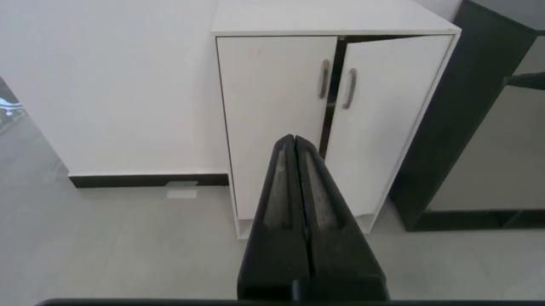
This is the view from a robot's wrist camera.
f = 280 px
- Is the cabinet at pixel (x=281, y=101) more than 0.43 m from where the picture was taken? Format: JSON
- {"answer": true}
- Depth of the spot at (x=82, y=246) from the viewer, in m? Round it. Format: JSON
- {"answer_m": 1.13}
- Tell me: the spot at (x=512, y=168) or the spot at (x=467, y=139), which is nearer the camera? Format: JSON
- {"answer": "spot at (x=467, y=139)"}
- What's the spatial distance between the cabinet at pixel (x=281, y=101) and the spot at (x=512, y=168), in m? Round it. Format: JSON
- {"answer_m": 0.94}
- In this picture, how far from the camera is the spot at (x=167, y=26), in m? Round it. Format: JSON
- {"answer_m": 0.88}
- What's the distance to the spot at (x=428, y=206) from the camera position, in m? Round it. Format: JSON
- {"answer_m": 1.11}
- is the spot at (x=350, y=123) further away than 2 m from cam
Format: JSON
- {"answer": false}
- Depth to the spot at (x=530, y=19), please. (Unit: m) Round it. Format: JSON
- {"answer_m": 0.72}
